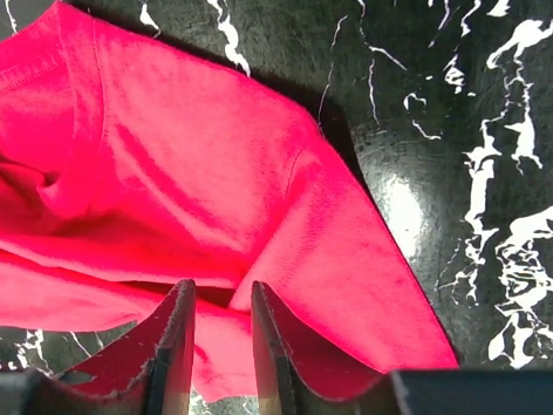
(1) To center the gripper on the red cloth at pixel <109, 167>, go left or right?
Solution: Confirmed: left.
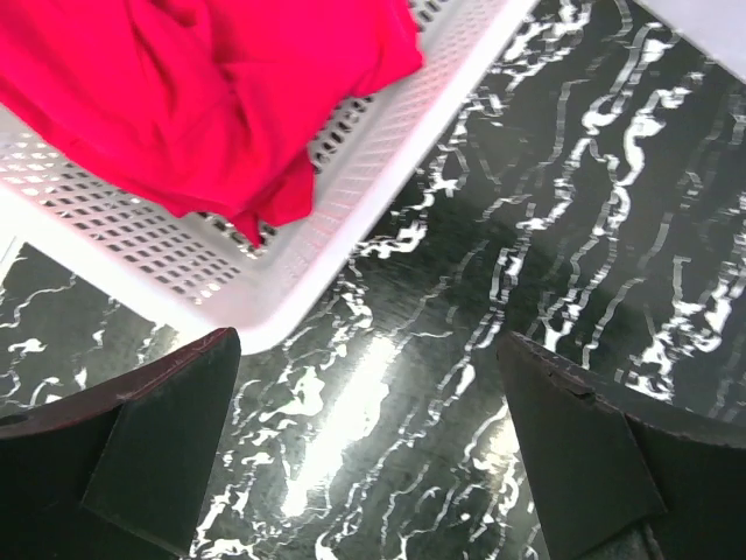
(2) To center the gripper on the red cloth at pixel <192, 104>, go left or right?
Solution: Confirmed: left.
